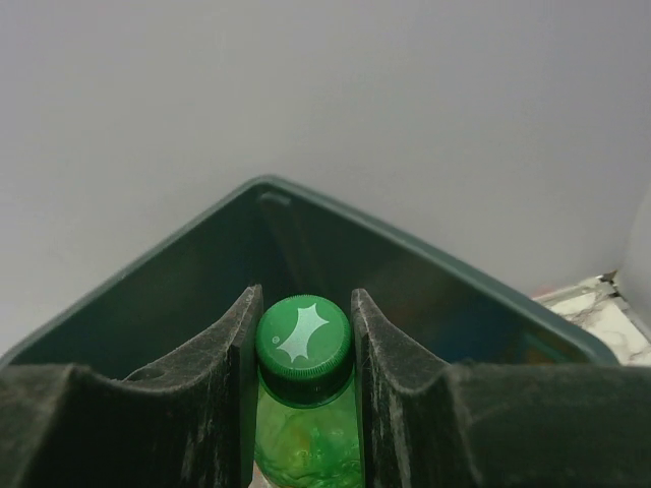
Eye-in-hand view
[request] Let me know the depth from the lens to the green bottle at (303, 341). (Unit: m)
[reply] Approx. 0.115 m.
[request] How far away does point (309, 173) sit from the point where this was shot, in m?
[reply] Approx. 0.411 m.
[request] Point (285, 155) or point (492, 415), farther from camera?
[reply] Point (285, 155).
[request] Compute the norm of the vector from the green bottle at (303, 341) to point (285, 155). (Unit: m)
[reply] Approx. 0.304 m.
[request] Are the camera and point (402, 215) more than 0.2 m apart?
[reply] Yes.
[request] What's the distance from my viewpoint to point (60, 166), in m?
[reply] Approx. 0.367 m.
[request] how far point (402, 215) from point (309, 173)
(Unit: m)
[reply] Approx. 0.122 m.
